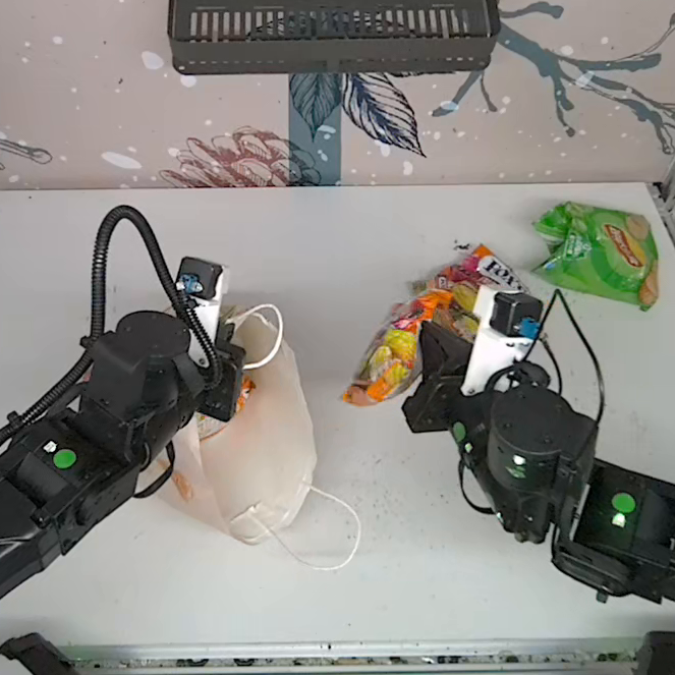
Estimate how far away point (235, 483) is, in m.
0.866
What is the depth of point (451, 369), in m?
0.632
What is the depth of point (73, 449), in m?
0.537
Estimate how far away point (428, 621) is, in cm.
81.8
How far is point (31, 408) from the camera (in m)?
0.563
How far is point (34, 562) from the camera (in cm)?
49.2
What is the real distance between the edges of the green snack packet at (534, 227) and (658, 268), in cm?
18.1
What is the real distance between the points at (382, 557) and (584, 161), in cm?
72.8
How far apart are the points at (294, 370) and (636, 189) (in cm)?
76.9
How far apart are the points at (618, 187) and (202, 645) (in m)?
0.946
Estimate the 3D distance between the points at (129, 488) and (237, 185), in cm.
76.3
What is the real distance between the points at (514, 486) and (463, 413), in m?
0.089
